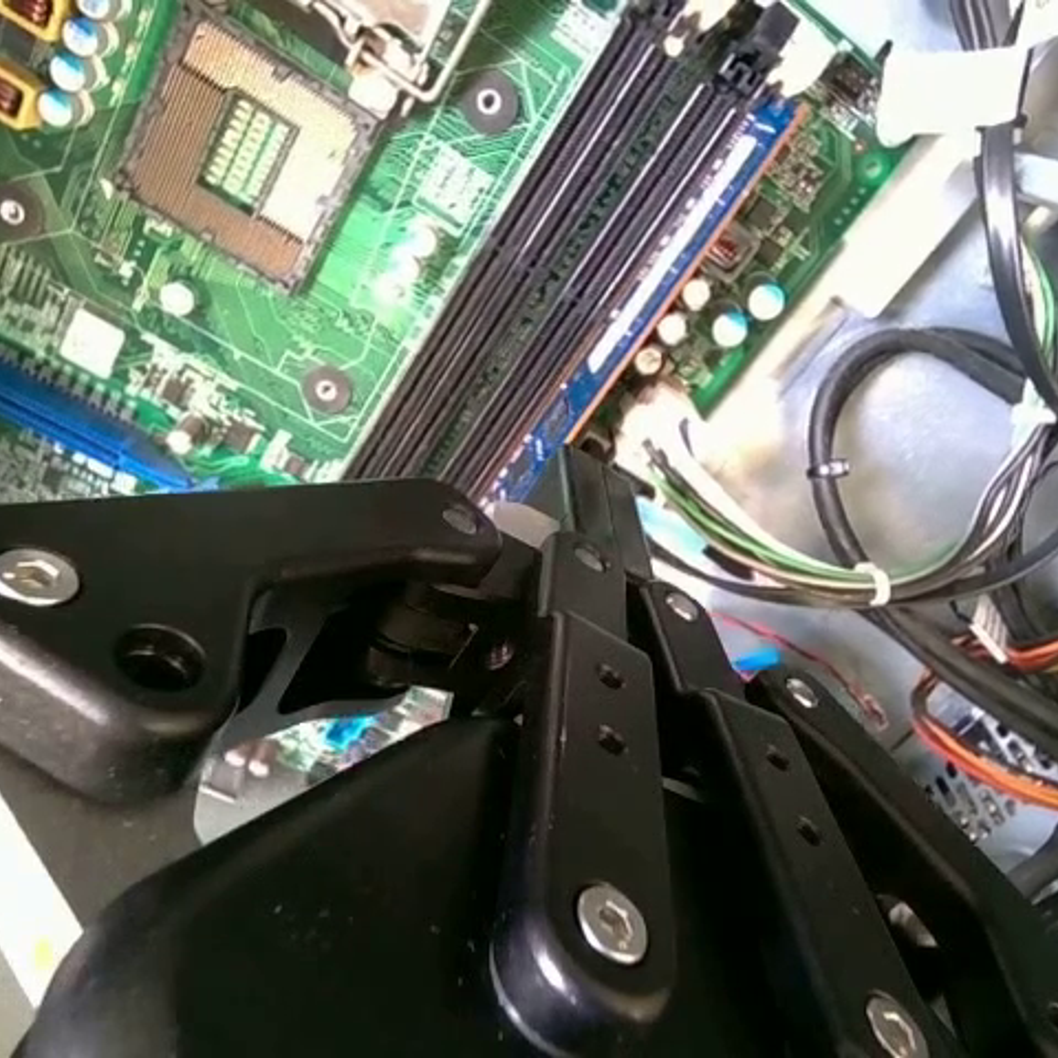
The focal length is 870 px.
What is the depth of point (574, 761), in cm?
7.7
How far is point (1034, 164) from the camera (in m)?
0.166
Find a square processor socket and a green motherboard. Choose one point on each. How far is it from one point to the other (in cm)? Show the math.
Square processor socket: pixel (245, 153), depth ≈ 18.4 cm
Green motherboard: pixel (186, 219), depth ≈ 18.8 cm
Gap in the image plane ≈ 1.9 cm
Depth gap = 18.8 - 18.4 = 0.4 cm
Distance = √(gap in the image plane² + depth gap²) = √(1.9² + 0.4²) = 1.9 cm
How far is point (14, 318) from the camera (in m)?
0.200
